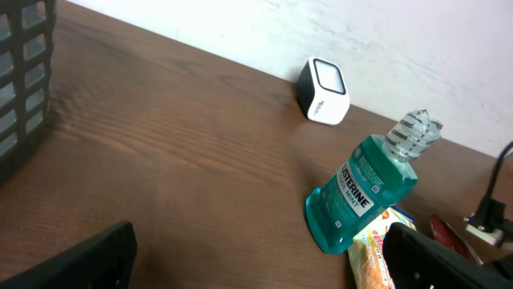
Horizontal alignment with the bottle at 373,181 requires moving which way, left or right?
right
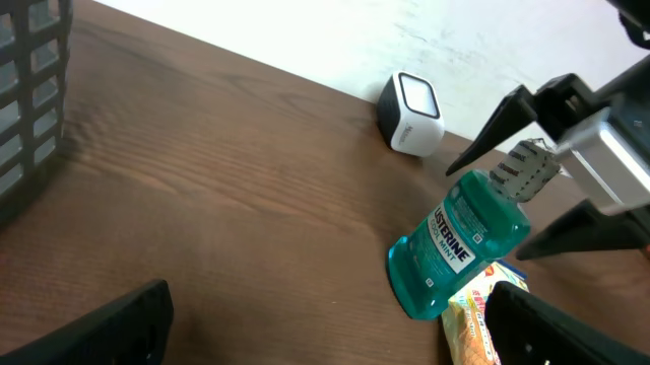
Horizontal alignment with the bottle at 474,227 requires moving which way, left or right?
right
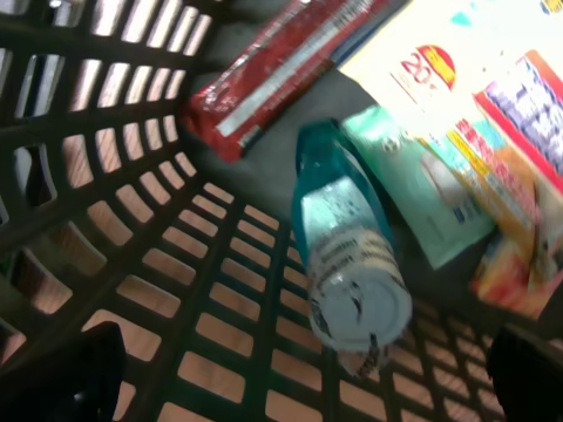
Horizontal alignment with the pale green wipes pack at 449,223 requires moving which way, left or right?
right
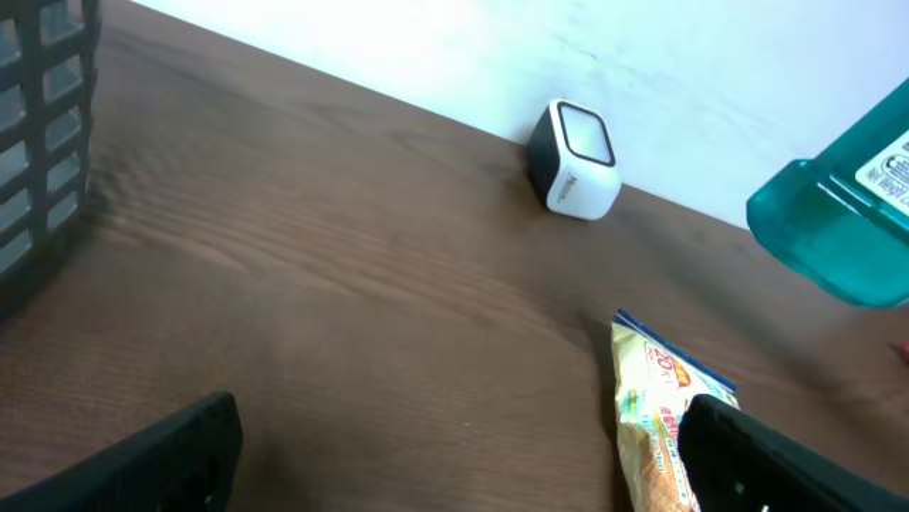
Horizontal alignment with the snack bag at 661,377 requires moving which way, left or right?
right
